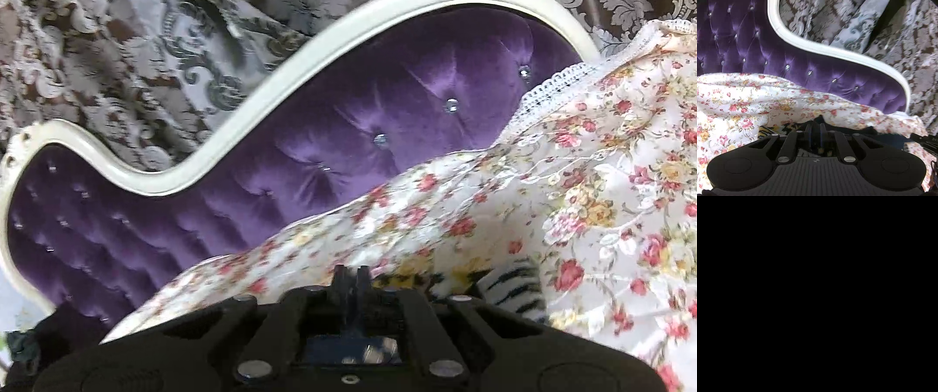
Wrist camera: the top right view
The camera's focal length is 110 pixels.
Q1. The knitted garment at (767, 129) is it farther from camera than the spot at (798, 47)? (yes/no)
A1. no

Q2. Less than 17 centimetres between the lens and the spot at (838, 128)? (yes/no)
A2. no

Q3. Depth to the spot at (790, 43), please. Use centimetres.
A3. 38.7

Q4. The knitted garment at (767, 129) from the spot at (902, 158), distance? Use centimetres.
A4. 21.4

